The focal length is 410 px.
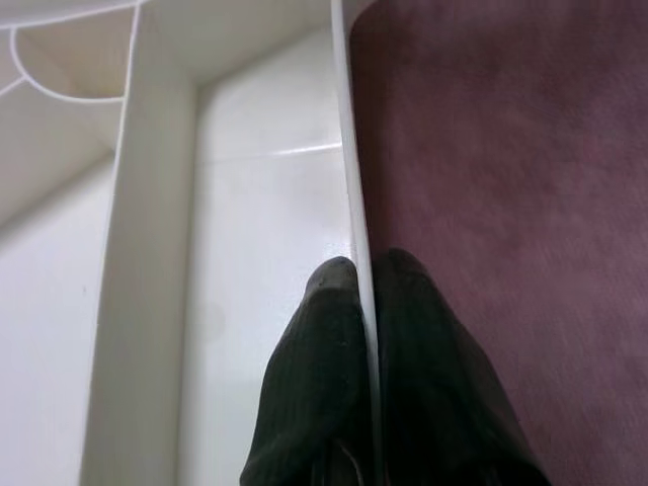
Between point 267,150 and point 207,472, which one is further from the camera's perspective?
point 267,150

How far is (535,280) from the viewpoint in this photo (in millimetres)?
124

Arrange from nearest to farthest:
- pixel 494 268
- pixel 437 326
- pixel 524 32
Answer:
1. pixel 437 326
2. pixel 494 268
3. pixel 524 32

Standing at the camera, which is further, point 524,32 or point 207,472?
point 524,32

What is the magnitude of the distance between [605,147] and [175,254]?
152 millimetres

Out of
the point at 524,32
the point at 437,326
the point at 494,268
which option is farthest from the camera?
the point at 524,32

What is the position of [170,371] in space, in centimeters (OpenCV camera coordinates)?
(-5.2, 4.2, 13.3)

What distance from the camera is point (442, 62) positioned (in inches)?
6.41

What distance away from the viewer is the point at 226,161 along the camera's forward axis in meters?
0.168

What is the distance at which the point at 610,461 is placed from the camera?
0.102m

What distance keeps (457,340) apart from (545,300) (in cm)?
7.4

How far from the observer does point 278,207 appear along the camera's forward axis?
6.09 inches

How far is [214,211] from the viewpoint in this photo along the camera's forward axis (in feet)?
0.524

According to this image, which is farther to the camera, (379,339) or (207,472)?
(207,472)

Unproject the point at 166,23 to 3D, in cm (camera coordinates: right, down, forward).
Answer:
(-6.2, -8.4, 15.7)

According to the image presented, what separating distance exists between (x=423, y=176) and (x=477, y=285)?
0.043m

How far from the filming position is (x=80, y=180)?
180mm

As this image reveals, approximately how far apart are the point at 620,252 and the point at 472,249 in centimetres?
4.2

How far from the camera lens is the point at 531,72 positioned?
0.153 m

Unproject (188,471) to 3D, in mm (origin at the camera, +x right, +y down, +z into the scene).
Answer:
(-44, 72, 128)

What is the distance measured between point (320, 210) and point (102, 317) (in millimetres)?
78

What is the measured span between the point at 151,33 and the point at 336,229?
10.3 cm

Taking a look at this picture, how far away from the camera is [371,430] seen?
62mm
